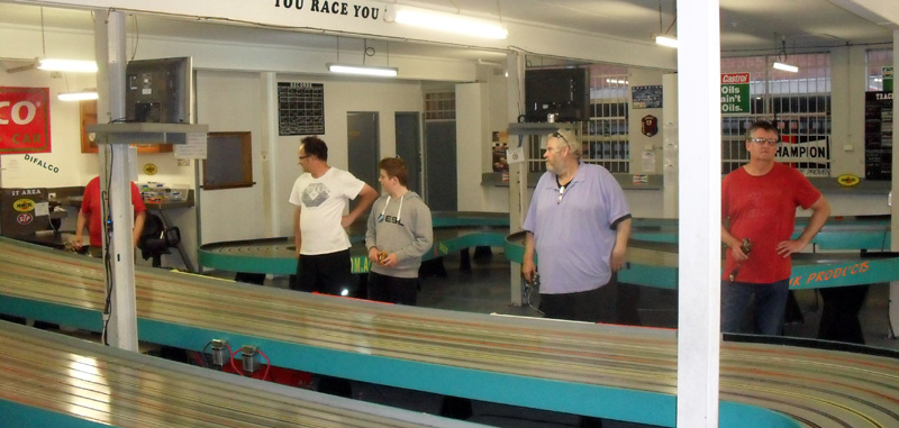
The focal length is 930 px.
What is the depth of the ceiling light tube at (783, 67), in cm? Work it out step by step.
Opposite edges: (772, 64), (798, 70)
Physical span ≈ 33.5 cm
Span in pixels = √((798 - 772)² + (70 - 64)²) = 27 px
Depth = focal length × physical span / span in pixels = 930 × 33.5 / 27 = 1153.9 cm
